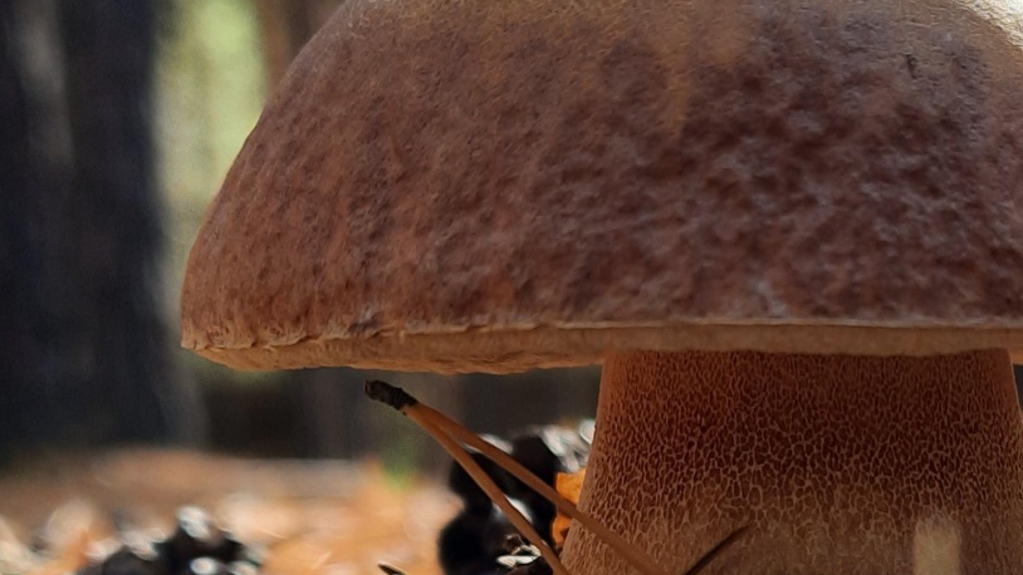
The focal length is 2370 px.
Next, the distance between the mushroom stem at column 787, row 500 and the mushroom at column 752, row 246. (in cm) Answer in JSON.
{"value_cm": 3.2}
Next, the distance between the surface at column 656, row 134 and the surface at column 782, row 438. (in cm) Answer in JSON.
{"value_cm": 3.6}
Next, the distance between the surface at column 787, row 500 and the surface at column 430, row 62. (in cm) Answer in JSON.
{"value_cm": 5.4}
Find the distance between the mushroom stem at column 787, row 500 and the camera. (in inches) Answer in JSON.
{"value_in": 9.3}
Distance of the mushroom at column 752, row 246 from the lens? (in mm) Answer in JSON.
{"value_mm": 214}
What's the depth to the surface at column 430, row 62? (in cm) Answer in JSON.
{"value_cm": 22.3}
